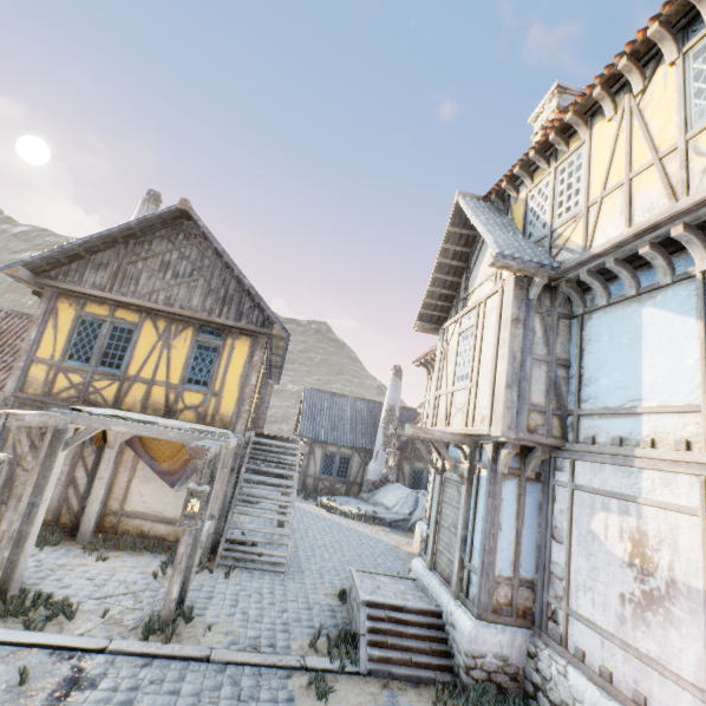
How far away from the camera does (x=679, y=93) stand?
505 centimetres

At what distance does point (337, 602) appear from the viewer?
842 cm

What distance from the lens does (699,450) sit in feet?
14.9

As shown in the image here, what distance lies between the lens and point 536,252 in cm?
708

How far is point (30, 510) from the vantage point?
256 inches

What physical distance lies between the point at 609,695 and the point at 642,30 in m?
9.06

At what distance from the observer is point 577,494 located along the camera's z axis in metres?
6.10

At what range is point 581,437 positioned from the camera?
6.27 m

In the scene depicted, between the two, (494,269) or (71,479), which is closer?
(494,269)

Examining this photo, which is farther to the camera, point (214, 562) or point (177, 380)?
point (177, 380)

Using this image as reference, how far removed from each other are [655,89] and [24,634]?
12.0 meters

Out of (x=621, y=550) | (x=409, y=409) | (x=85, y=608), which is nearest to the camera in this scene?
(x=621, y=550)

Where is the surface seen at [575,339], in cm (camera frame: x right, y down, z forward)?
(402, -26, 684)

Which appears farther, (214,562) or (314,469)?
(314,469)

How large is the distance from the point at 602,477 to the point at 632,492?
50cm

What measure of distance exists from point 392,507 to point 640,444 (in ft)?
48.1

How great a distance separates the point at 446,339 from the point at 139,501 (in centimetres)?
896

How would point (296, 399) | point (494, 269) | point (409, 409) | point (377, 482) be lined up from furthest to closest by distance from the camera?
point (296, 399) > point (409, 409) > point (377, 482) > point (494, 269)

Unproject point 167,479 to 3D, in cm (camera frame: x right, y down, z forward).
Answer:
(-474, 322, 966)

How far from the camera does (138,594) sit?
23.3 ft

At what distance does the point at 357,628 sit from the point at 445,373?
5.72 metres

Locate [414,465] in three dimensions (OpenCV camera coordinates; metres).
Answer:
(3.59, 6.50, 22.07)

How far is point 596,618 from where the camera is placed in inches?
211
